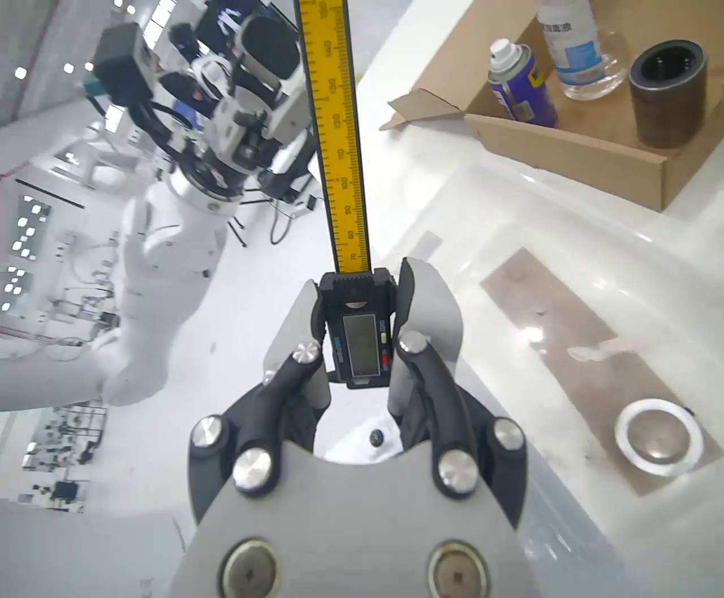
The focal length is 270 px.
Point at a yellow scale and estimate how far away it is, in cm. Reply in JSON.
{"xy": [323, 21], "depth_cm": 7.4}
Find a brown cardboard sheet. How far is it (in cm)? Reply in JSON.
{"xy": [529, 293], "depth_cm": 26.5}
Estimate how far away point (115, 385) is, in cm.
39.9
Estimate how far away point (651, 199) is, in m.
0.199
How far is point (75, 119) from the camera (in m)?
3.027
